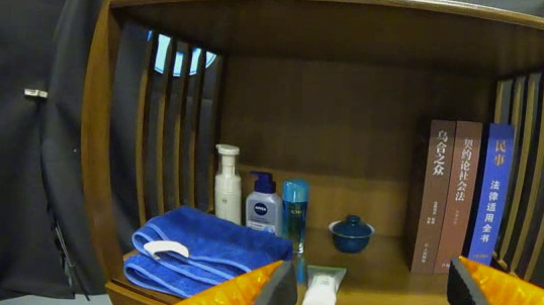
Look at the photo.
Operator: Camera-to-white tube @ x=322, y=296 range? Reply in plain English.
Robot: As far as I can tell, the white tube @ x=322, y=296 is 0.343 m from the camera.
Operator: Let me know whether the point at x=126, y=140 is farther from the camera than 0.6 m.
Robot: Yes
Operator: Estimate depth: the point at x=331, y=267. Reply in plain English.
Robot: The point at x=331, y=267 sits 0.470 m from the camera.
Operator: Find the depth of the point at x=491, y=60. Reply in plain English.
Robot: Measured from the camera, the point at x=491, y=60 is 0.356 m away.
Operator: The folded blue towel @ x=200, y=248 — depth? Reply in plain English.
Robot: In camera coordinates, the folded blue towel @ x=200, y=248 has a depth of 0.393 m.
Operator: Okay, the point at x=471, y=236 versus the white pump bottle @ x=228, y=183: which one's closer to the camera? Reply in plain English.
Robot: Checking the point at x=471, y=236 against the white pump bottle @ x=228, y=183, the one with less depth is the point at x=471, y=236.
